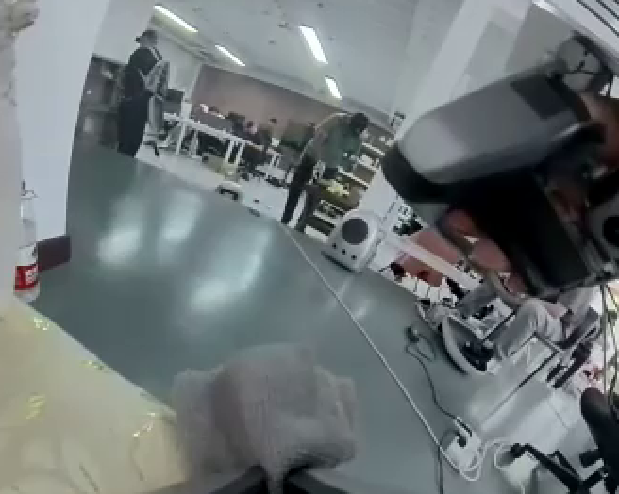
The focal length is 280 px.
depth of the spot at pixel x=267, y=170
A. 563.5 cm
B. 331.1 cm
A. 563.5 cm
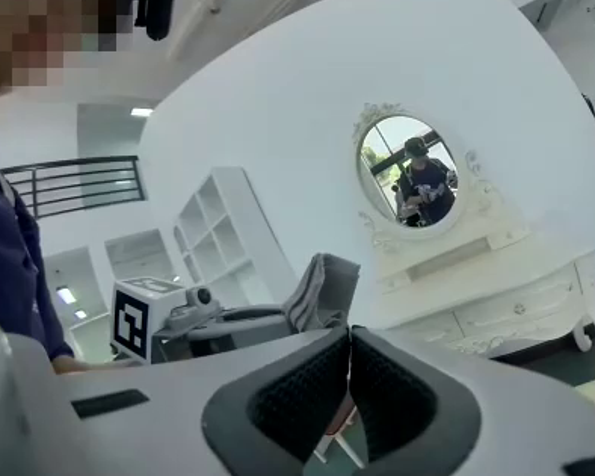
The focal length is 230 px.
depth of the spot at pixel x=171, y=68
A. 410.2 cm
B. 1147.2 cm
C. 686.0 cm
A. 410.2 cm
